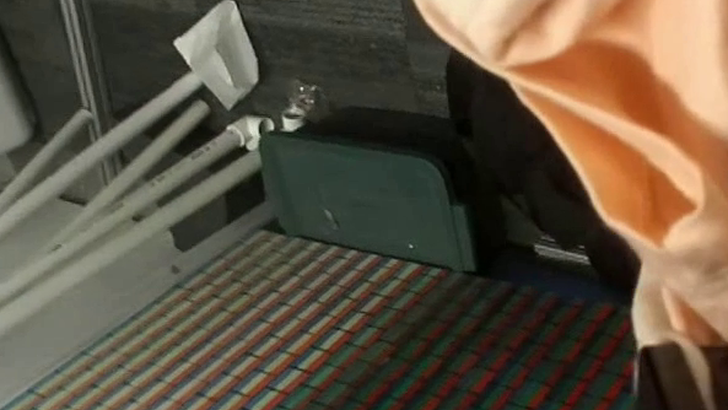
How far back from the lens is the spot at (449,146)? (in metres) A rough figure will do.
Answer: That's 1.3 m.
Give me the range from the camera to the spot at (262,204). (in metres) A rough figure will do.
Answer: Maybe 1.7 m.
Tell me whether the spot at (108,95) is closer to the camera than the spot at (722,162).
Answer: no
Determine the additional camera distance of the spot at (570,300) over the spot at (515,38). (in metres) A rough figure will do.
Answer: Looks like 1.0 m.
